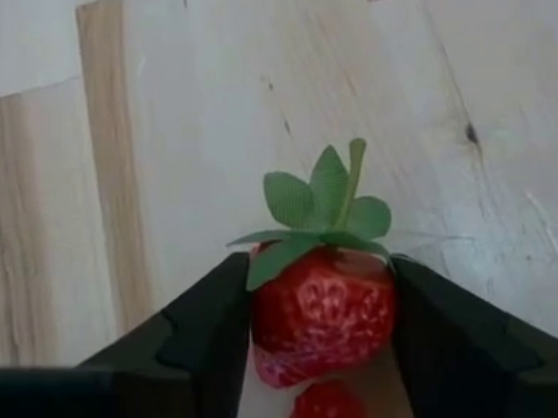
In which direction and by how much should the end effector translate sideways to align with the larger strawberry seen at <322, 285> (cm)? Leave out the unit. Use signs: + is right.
-0.2

